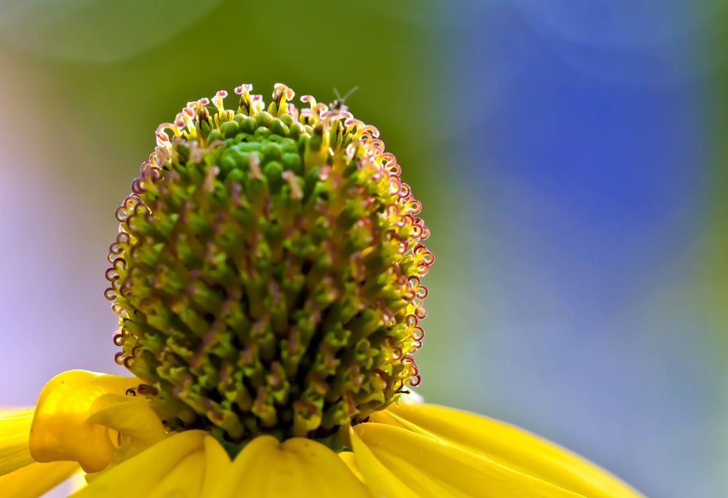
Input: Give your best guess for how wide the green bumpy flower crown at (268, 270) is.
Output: 21 millimetres
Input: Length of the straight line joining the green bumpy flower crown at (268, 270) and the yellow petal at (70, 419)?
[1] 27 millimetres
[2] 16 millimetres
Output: 2
